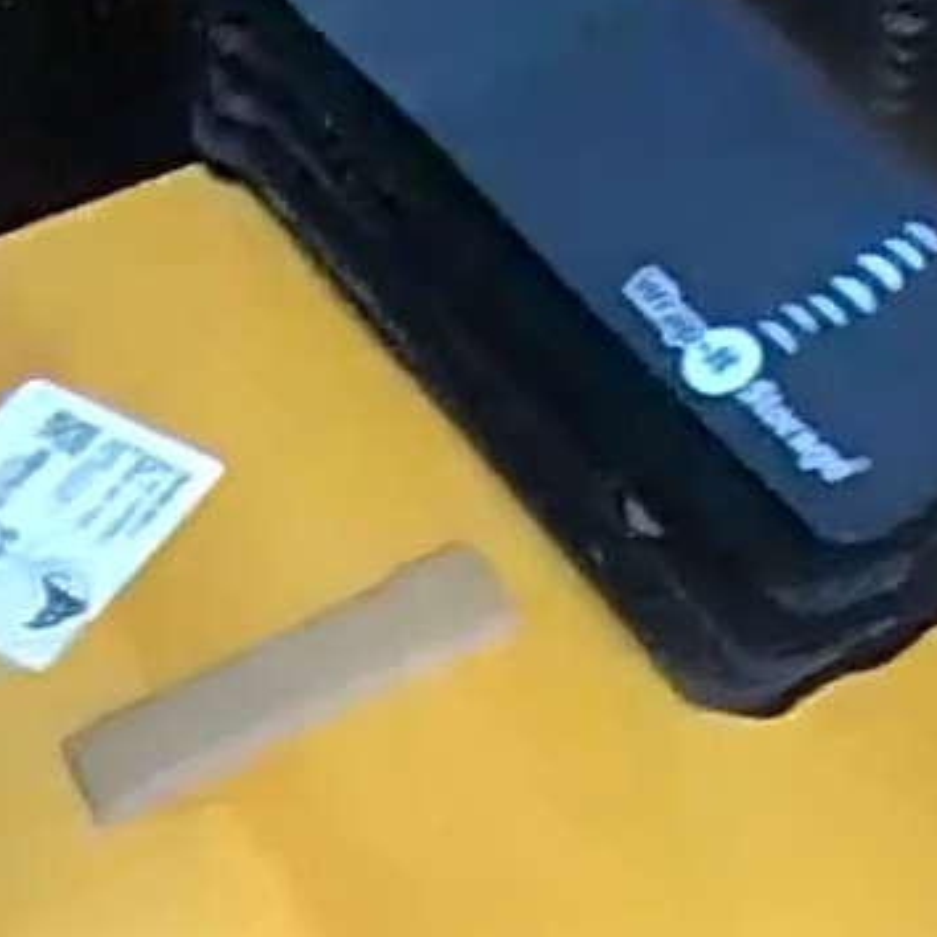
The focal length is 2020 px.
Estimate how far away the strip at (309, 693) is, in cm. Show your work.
Opposite edges: (78, 787), (500, 576)
True size ≈ 8.8 cm
Size in the image = sqrt((500 - 78)^2 + (787 - 576)^2) = 472 px
Depth = focal length * true size / size in the image = 2020 * 8.8 / 472 = 37.7 cm
